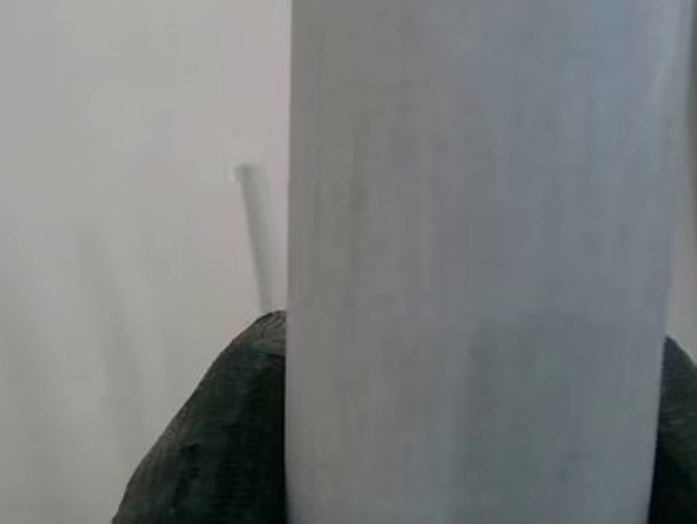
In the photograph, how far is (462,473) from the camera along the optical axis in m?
0.056

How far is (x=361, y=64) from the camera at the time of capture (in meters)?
0.056

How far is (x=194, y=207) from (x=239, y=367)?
28.90 inches

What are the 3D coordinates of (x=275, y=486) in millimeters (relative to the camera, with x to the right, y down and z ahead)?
(-7, 21, 64)

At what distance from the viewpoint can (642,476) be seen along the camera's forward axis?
6.0cm

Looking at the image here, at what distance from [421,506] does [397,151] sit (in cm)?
3.0

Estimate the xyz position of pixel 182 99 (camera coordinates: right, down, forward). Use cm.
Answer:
(-18.8, -18.5, 78.4)

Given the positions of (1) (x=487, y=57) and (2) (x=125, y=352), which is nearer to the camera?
(1) (x=487, y=57)

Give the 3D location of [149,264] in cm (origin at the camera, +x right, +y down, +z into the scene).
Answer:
(-21.5, 0.3, 74.7)

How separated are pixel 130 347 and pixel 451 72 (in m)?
0.721

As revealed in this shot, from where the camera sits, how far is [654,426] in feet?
0.198

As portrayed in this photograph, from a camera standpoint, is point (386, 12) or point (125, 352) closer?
point (386, 12)

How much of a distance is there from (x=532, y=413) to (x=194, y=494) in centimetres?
3.1

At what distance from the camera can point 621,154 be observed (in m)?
0.055

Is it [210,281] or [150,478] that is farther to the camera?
[210,281]

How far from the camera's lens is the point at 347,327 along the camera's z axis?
58 millimetres

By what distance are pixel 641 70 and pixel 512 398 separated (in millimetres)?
29

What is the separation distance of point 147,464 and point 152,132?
73.6cm

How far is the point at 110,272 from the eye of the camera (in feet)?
2.348

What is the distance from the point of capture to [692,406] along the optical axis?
0.208ft

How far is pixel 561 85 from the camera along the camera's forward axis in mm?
54
